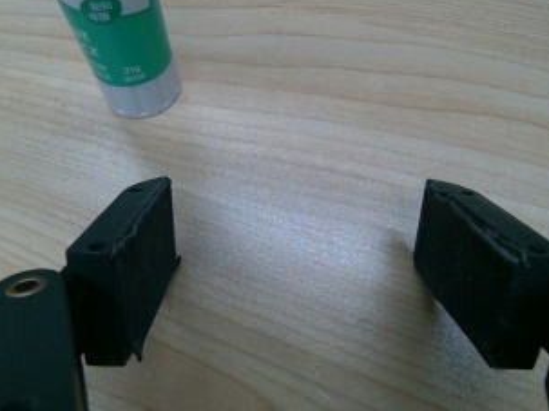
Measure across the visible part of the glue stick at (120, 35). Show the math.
Actual span ≈ 2.3 cm
Edges: (85, 53), (161, 15)
Apparent span = √((161 − 85)² + (53 − 15)²) = 85 px
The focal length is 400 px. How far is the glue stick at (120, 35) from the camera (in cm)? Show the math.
Depth = focal length × actual span / apparent span = 400 × 2.3 / 85 = 10.8 cm
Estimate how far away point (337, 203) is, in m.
0.114
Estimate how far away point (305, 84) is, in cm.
13.6
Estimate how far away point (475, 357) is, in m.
0.094
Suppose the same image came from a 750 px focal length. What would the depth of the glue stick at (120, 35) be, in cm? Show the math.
Depth = focal length × actual span / apparent span = 750 × 2.3 / 85 = 20.3 cm
